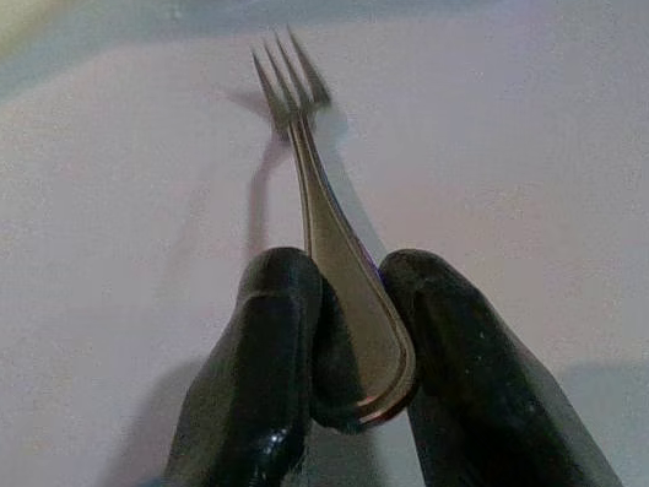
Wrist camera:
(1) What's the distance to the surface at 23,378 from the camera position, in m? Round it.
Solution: 0.12 m
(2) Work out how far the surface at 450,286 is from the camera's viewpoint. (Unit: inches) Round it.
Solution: 3 in
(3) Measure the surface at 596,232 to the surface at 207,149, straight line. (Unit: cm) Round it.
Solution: 12 cm
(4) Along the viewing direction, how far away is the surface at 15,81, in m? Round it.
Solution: 0.24 m
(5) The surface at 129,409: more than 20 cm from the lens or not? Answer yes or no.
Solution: no
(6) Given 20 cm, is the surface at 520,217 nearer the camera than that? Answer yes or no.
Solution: yes
